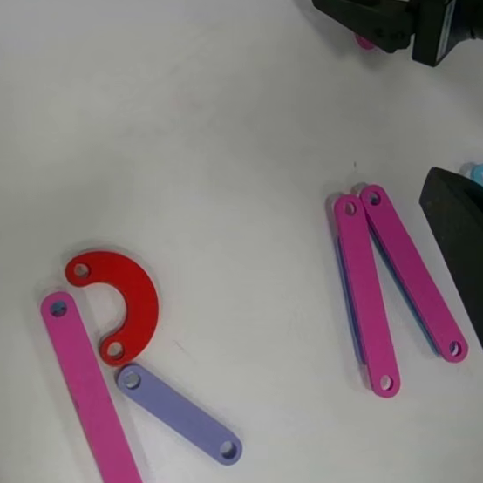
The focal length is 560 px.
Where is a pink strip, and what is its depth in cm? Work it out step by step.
Pixel: (443, 330)
Edges: (365, 187), (459, 361)
Size in pixels = sqrt((459 - 365)^2 + (361 - 187)^2) = 198 px
Physical size ≈ 13.0 cm
Depth = focal length * physical size / size in pixels = 560 * 13.0 / 198 = 36.8 cm
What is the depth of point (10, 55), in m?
0.353
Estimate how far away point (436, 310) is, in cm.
36.9
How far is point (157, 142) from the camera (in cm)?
36.2
